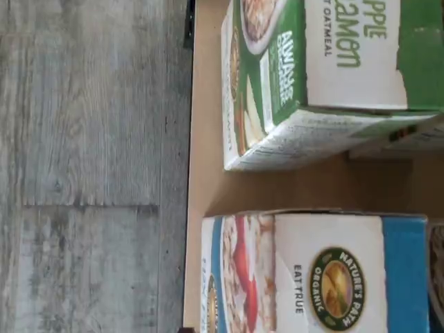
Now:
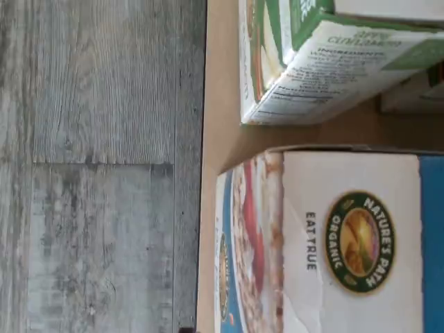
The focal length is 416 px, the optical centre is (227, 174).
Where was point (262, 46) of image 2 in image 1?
[245, 111]
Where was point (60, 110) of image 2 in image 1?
[50, 154]
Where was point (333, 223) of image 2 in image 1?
[315, 274]
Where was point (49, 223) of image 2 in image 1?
[37, 263]
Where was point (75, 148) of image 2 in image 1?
[64, 191]
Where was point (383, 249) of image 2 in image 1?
[356, 294]
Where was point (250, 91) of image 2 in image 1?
[233, 144]
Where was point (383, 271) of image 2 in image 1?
[356, 313]
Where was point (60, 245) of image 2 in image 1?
[47, 285]
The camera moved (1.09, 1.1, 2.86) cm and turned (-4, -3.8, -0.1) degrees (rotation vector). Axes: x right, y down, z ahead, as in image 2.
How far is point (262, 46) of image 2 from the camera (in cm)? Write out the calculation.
Match in image 1: (245, 111)
Lens distortion: small
With the camera's turn undone = (245, 111) rotated by (4, 3.8, 0.1) degrees = (273, 81)
Disparity in y = 81 − 46 = 35 px
Pixels from centre = 81 − 174 = -93 px
Depth = (focal length × move down − pixels from centre × move ahead) ÷ disparity = (416 × 1.1 − (-93) × 2.86) ÷ 35 = (457.6 − (-265.98)) ÷ 35 = 723.58 ÷ 35 = 20.7 cm
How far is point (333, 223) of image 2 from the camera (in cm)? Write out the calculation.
Match in image 1: (315, 274)
Lens distortion: small
With the camera's turn undone = (315, 274) rotated by (4, 3.8, 0.1) degrees = (343, 245)
Disparity in y = 245 − 223 = 22 px
Pixels from centre = 245 − 174 = 71 px
Depth = (focal length × move down − pixels from centre × move ahead) ÷ disparity = (416 × 1.1 − 71 × 2.86) ÷ 22 = (457.6 − 203.06) ÷ 22 = 254.54 ÷ 22 = 11.6 cm
